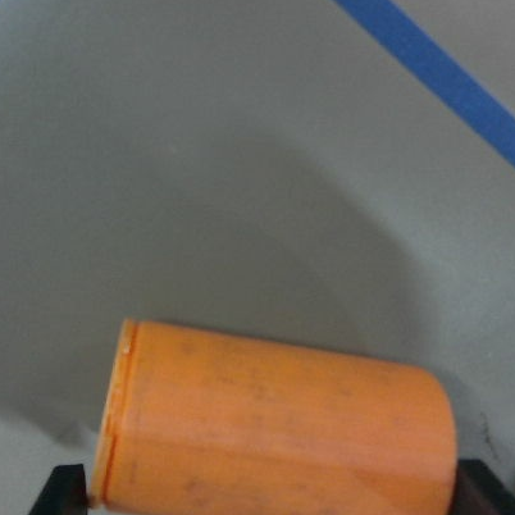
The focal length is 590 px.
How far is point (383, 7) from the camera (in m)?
0.157
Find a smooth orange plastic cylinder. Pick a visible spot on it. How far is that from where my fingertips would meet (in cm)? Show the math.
Where the fingertips would meet: at (263, 475), depth ≈ 16.0 cm
Smooth orange plastic cylinder: at (229, 432), depth ≈ 13.4 cm
Forward = object depth − fingertip depth = 13.4 − 16.0 = -2.6 cm
Right of the fingertips ≈ -1.0 cm
Down from the fingertips ≈ -1.9 cm
Total distance = √(forward² + right² + down²) = √((-2.6)² + (-1.0)² + (-1.9)²) = 3.4 cm
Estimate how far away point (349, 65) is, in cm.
15.9
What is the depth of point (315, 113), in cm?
16.1
